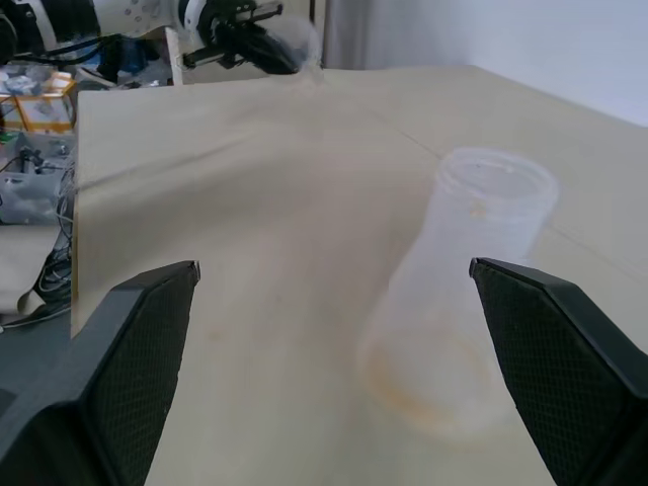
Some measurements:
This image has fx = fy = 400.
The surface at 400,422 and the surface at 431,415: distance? Measured point to point, the surface at 400,422 and the surface at 431,415 are 0.02 metres apart.
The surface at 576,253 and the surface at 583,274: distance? Measured point to point, the surface at 576,253 and the surface at 583,274 are 0.03 metres apart.
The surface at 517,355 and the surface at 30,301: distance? Measured point to point, the surface at 517,355 and the surface at 30,301 are 1.32 metres apart.
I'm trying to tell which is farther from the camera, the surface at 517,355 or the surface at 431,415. Of the two, the surface at 517,355 and the surface at 431,415, the farther is the surface at 431,415.
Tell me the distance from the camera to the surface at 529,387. The camera sees the surface at 529,387 at a depth of 0.08 metres.
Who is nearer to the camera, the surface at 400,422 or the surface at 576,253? Of the surface at 400,422 and the surface at 576,253, the shallower in depth is the surface at 400,422.
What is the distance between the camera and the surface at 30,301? Seen from the camera, the surface at 30,301 lies at a depth of 1.09 metres.
